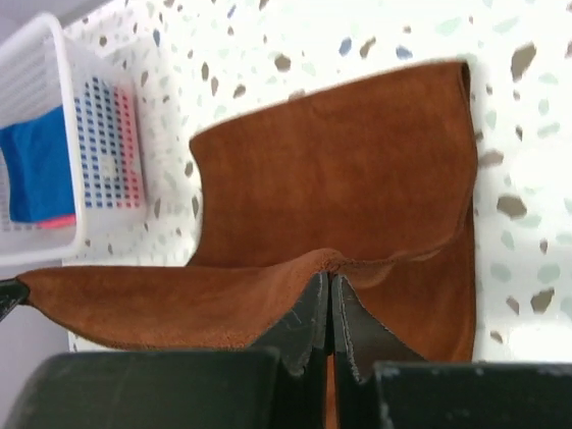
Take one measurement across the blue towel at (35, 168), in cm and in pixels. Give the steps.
Actual size ~ 15.0 cm
Endpoints: (30, 120), (42, 220)
Size in pixels = sqrt((42 - 30)**2 + (220 - 120)**2) = 101 px
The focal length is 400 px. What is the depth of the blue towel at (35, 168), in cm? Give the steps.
Depth = focal length * actual size / size in pixels = 400 * 15.0 / 101 = 59.4 cm
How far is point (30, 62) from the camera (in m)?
0.50
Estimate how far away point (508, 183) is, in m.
0.29
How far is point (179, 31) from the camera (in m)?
0.47
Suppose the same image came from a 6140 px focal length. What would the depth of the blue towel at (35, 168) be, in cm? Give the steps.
Depth = focal length * actual size / size in pixels = 6140 * 15.0 / 101 = 911.9 cm
